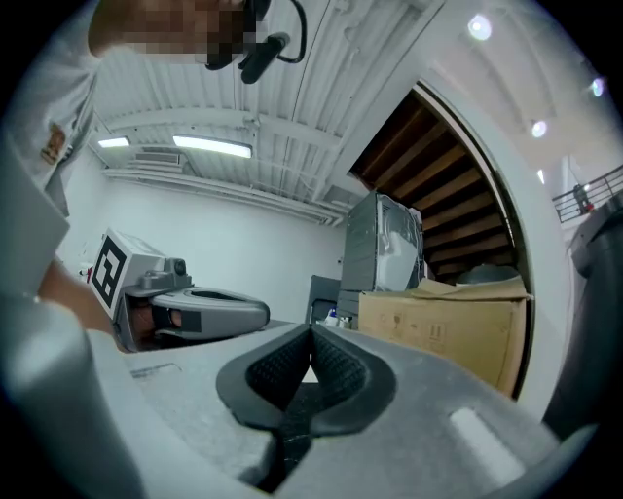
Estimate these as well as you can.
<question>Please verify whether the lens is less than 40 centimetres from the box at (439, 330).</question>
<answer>Yes.</answer>
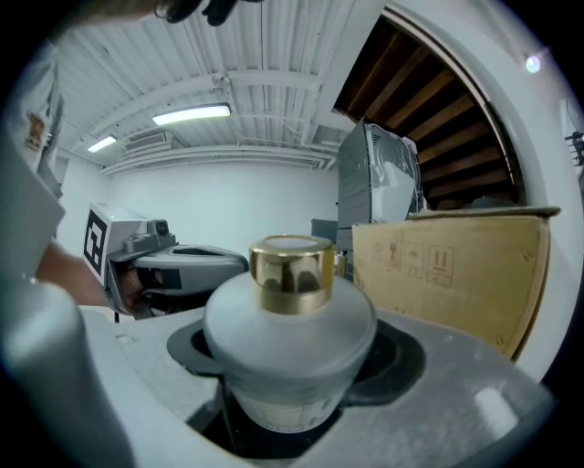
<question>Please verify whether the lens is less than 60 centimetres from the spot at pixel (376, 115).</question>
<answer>No.</answer>
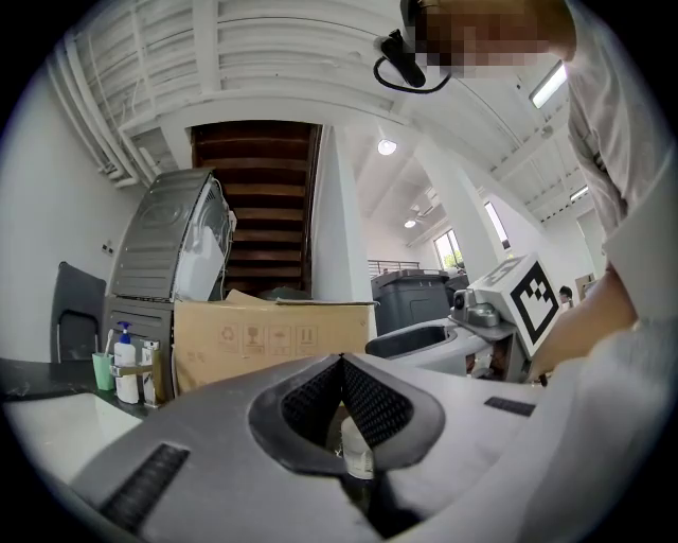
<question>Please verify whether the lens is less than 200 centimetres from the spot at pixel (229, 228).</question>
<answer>Yes.</answer>
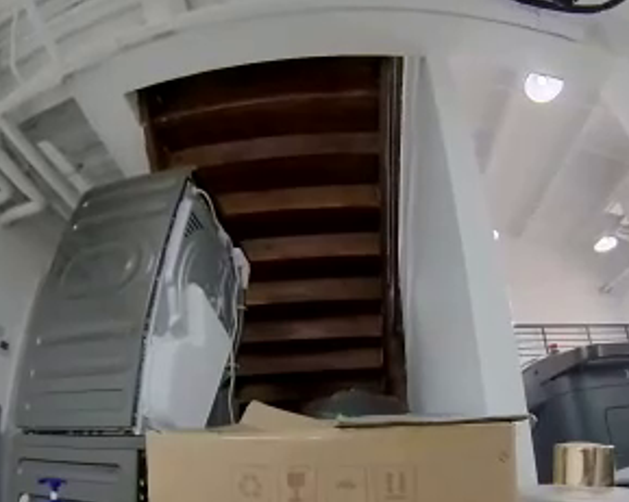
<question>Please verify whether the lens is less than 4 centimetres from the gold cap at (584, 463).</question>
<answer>No.</answer>
